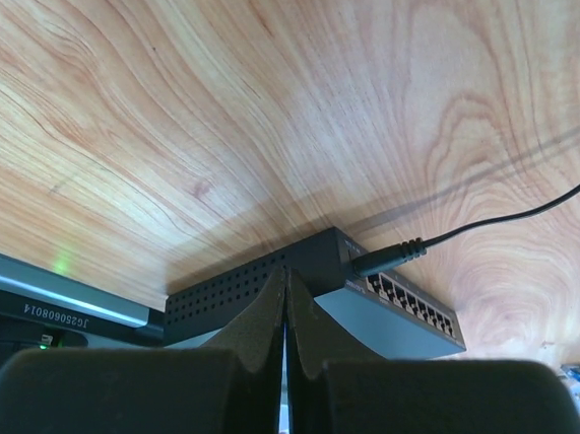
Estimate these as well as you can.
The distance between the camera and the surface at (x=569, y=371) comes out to 19.7 inches.
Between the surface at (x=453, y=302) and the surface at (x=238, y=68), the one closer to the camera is the surface at (x=238, y=68).
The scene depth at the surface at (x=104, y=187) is 4.8 inches.
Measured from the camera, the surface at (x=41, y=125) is 3.9 inches away.
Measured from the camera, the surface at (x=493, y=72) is 3.8 inches away.
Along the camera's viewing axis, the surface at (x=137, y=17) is 3.0 inches out.
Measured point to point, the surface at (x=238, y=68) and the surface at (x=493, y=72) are 2.4 inches apart.
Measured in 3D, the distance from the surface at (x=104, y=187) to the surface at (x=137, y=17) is 2.3 inches.
